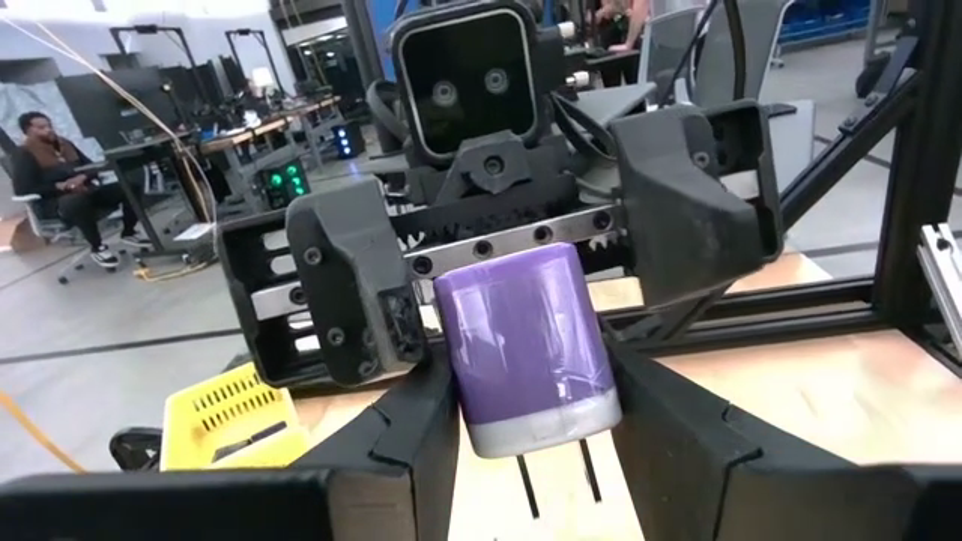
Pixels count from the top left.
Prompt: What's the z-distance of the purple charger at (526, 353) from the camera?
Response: 8.8 cm

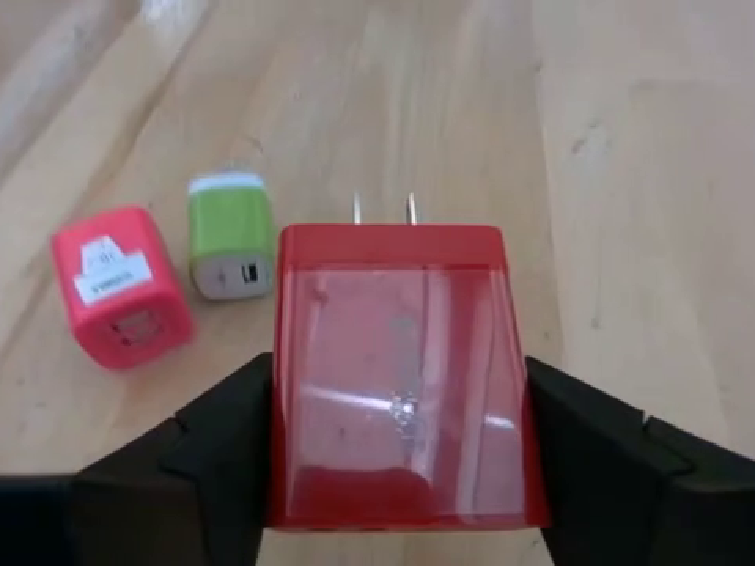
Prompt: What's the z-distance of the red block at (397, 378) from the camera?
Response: 8.2 cm

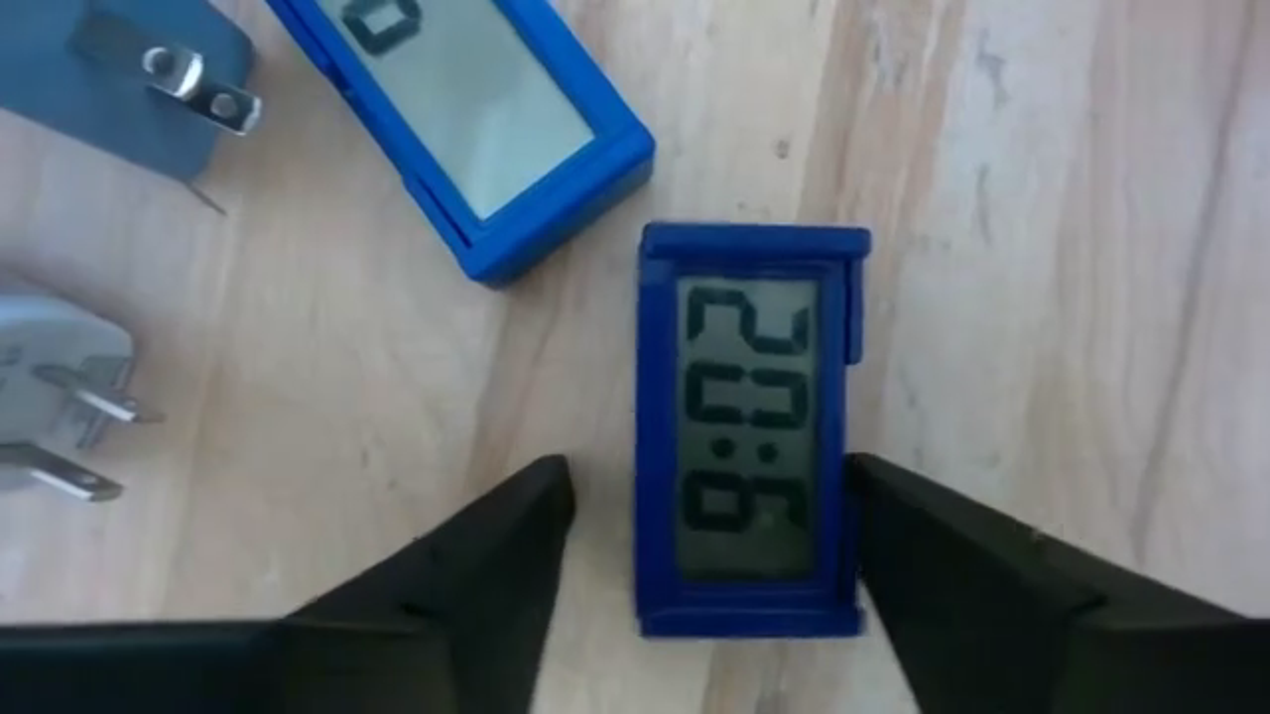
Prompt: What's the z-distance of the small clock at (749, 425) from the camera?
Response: 8.8 cm

